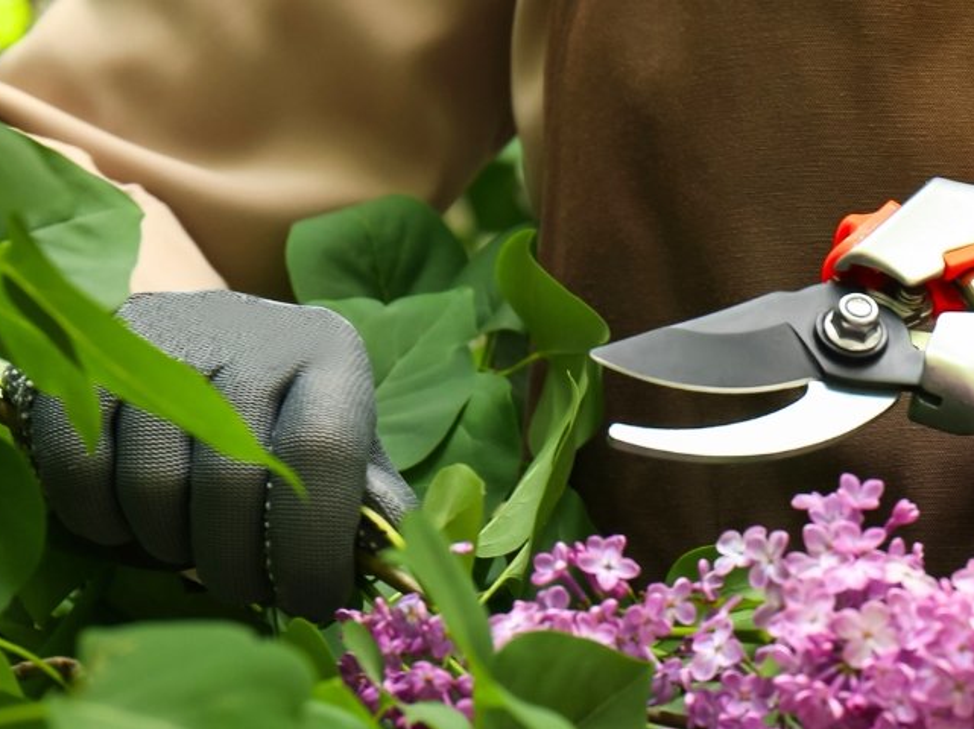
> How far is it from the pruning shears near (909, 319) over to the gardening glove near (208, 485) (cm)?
About 18.1 centimeters.
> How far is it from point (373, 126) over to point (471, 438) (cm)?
About 19.7 centimeters.
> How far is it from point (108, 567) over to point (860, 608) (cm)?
About 25.5 centimeters.
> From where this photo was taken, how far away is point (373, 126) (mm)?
About 1012 millimeters.
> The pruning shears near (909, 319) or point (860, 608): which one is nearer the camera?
Point (860, 608).
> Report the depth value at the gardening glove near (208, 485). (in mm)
About 760 millimeters.
